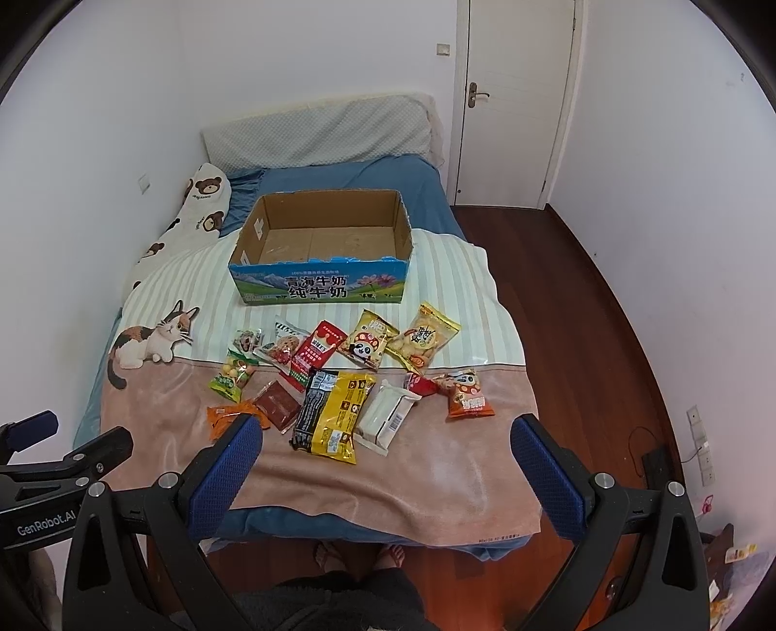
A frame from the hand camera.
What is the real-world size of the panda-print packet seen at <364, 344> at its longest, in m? 0.093 meters.
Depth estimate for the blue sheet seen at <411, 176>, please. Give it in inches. 64.6 inches.
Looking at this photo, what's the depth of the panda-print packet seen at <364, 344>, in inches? 20.7 inches.
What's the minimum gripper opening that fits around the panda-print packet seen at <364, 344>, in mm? 64 millimeters.
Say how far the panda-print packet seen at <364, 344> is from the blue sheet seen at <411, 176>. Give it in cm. 146.9 centimeters.
